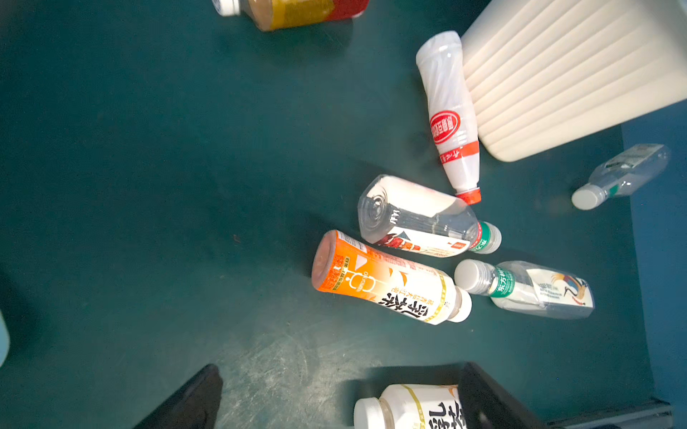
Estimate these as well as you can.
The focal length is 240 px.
1. Along the approach direction, how far must the gripper still advance to reach the orange bottle at (290, 16)? Reply in plain English.
261 mm in the pointing direction.
2. how far left-right is the orange bottle at (290, 16) relative to the hand
Reply in plain English.
Approximately 47 mm left.
3. up or down in the picture so the gripper points at the orange bottle at (290, 16)
Reply in plain English.
I'd say up.
